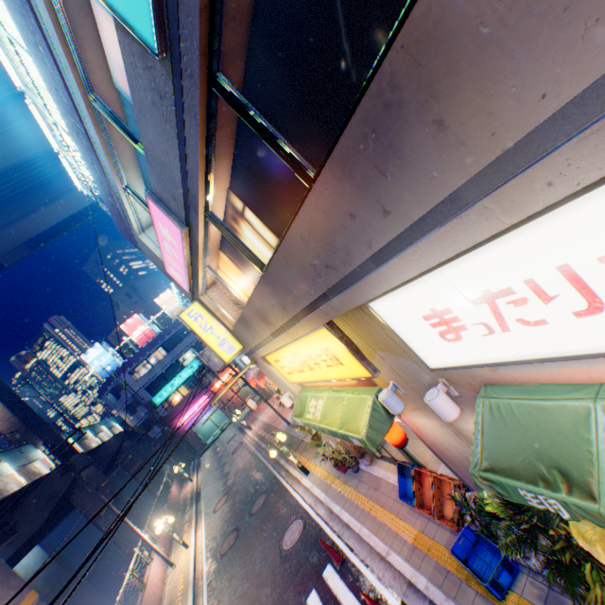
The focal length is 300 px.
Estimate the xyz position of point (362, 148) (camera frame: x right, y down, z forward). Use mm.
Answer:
(485, -1241, 2443)

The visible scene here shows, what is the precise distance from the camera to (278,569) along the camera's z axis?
1040 centimetres

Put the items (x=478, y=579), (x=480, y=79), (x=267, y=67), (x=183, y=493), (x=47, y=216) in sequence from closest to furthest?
(x=480, y=79) → (x=267, y=67) → (x=478, y=579) → (x=47, y=216) → (x=183, y=493)

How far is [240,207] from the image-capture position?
570 centimetres

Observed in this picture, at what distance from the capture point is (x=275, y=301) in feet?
19.7

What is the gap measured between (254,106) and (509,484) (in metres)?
5.15

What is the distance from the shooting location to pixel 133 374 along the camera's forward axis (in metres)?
41.3

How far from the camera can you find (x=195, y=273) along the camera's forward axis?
346 inches

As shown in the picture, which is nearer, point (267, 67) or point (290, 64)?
point (290, 64)

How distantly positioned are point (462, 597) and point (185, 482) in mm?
34228

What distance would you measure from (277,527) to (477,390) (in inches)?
479

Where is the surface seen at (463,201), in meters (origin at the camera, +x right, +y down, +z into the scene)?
(1.17, -0.73, 2.19)

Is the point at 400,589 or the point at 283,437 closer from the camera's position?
the point at 400,589

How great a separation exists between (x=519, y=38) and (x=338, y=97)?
1.84m

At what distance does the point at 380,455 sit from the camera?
10570mm

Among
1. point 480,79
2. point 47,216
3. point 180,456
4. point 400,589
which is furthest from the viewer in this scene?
point 180,456

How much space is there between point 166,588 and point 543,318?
2150 centimetres

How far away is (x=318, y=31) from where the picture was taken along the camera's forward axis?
8.89 ft

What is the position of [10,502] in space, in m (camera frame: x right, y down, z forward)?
(-17.87, 12.25, 18.53)

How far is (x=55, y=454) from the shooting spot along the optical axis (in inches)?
651

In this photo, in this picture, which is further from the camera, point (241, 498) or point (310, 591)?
point (241, 498)

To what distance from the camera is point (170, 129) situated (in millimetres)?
4211

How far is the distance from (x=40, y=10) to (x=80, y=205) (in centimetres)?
2636
